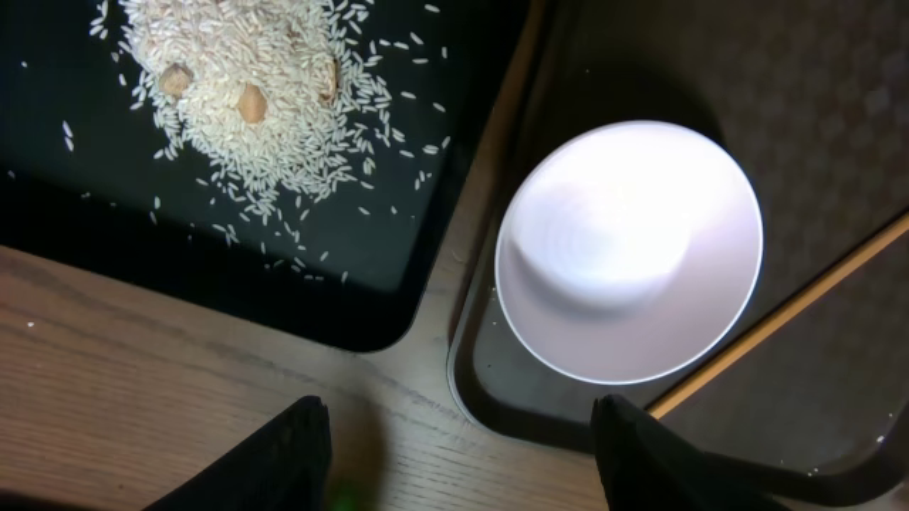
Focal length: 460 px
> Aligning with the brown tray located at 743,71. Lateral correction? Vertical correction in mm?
Right by 143 mm, up by 55 mm
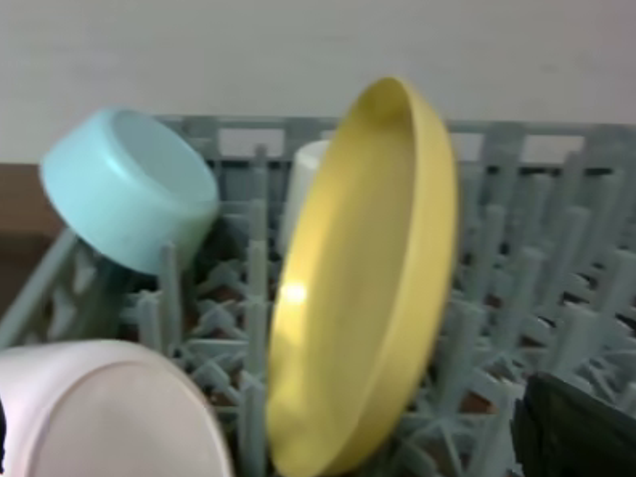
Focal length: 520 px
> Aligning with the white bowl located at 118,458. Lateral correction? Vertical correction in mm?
Left by 41 mm, down by 60 mm
